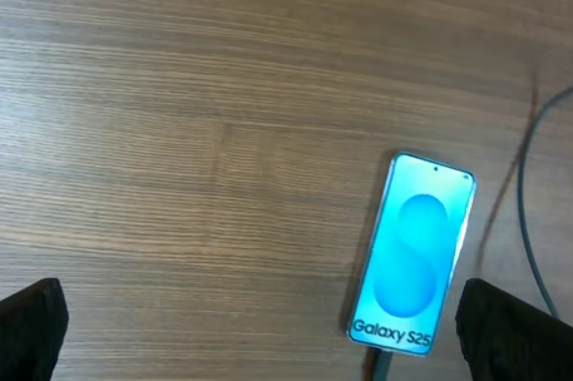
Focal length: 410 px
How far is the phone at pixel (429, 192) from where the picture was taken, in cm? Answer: The phone at pixel (429, 192) appears at a camera distance of 30.9 centimeters.
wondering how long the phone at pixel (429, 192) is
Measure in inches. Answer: Lengthwise, the phone at pixel (429, 192) comes in at around 5.8 inches.
